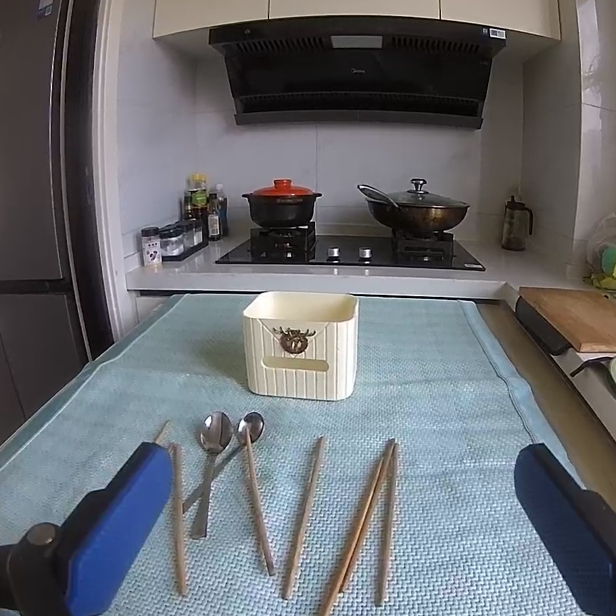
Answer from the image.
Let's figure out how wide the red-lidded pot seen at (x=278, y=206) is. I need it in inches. 8.0 in
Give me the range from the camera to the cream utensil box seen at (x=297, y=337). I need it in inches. 22.5 in
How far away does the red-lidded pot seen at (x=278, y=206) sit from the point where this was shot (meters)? 1.207 m
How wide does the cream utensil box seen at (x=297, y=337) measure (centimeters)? 16.1 cm
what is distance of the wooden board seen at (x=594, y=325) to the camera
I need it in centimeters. 66.8 cm
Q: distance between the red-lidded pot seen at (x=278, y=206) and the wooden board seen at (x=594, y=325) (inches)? 36.1 in
